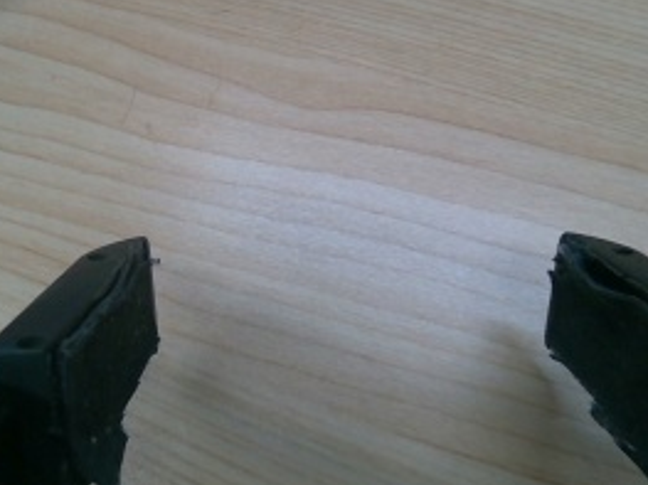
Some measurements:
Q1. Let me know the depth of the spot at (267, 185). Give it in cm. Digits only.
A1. 13.0

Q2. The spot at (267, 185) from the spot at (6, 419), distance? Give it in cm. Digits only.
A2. 8.1

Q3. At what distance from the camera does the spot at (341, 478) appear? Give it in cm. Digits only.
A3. 10.1

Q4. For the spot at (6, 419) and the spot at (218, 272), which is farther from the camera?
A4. spot at (218, 272)

